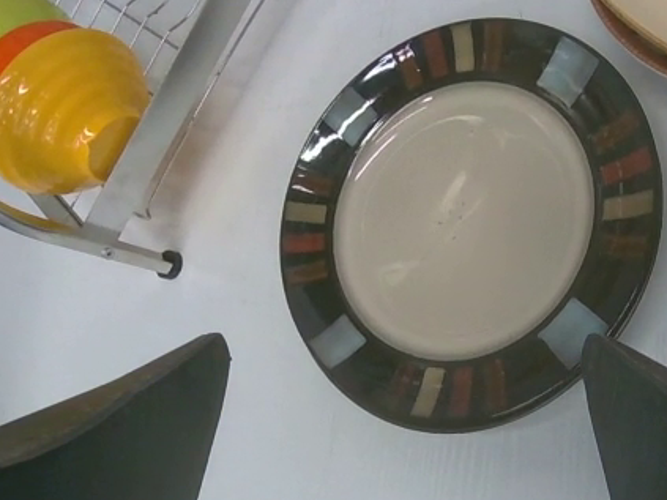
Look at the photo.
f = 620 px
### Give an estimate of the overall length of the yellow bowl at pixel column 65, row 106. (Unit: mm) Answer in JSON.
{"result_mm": 119}

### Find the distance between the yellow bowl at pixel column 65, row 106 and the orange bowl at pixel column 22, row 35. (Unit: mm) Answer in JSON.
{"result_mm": 75}

